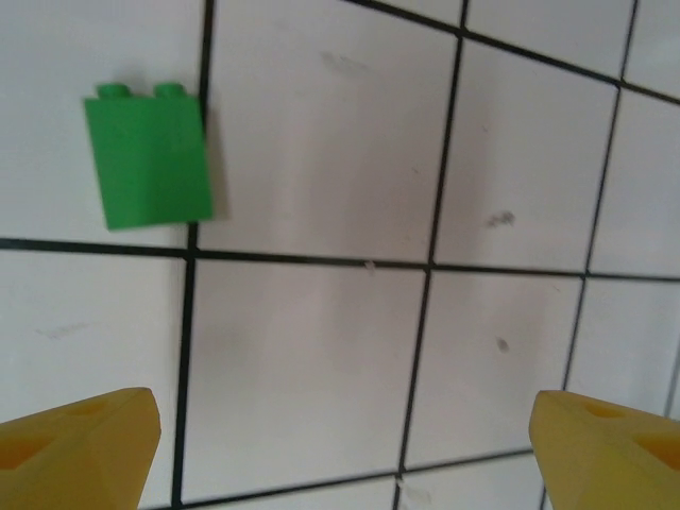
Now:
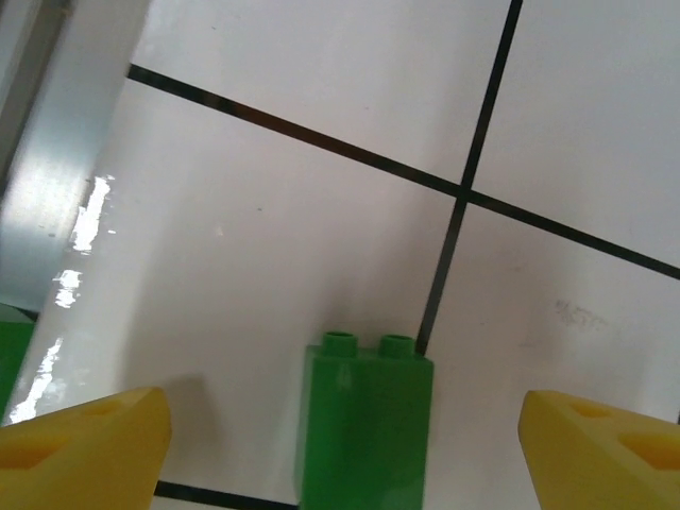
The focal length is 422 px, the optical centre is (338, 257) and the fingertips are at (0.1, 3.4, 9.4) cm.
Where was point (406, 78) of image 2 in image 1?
out of view
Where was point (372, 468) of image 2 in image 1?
[158, 179]
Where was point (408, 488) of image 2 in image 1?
[193, 191]
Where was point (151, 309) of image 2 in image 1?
out of view
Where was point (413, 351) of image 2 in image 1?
[189, 91]
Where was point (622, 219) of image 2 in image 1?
out of view
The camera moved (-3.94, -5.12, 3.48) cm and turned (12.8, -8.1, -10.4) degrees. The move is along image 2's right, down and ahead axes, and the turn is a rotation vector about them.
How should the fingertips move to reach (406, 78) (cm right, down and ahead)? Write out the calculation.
Match in image 1: out of view, so can't triangulate
Depth: about 12.1 cm
Right of the camera = (x - centre x) * depth / focal length = (406 - 338) * 12.1 / 422 = 1.9 cm
Down from the camera = (y - centre y) * depth / focal length = (78 - 257) * 12.1 / 422 = -5.1 cm
Offset = (right, down, depth) - fingertips = (1.9, -5.1, 12.1) - (0.1, 3.4, 9.4) = (1.8, -8.5, 2.7) cm
Would closing now pinch that exact spot? no
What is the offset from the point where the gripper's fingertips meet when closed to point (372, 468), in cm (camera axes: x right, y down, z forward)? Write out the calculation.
Match in image 1: (158, 179)
Lens distortion: small
With the camera's turn undone = (158, 179) rotated by (-12.8, 8.1, 10.4) degrees = (235, 251)
Shift in y = 251 - 468 = -217 px
Pixels from centre = 251 - 257 = -6 px
Depth = (focal length * move down - pixels from centre * move ahead) / shift = (422 * (-5.12) - (-6) * 3.48) / (-217) = (-2160.64 - (-20.88)) / (-217) = -2139.76 / (-217) = 9.9 cm
Right of the camera = (x - centre x) * depth / focal length = (372 - 338) * 9.9 / 422 = 0.8 cm
Down from the camera = (y - centre y) * depth / focal length = (468 - 257) * 9.9 / 422 = 5.0 cm
Offset = (right, down, depth) - fingertips = (0.8, 5.0, 9.9) - (0.1, 3.4, 9.4) = (0.7, 1.6, 0.5) cm
Would closing now pinch that exact spot? maybe
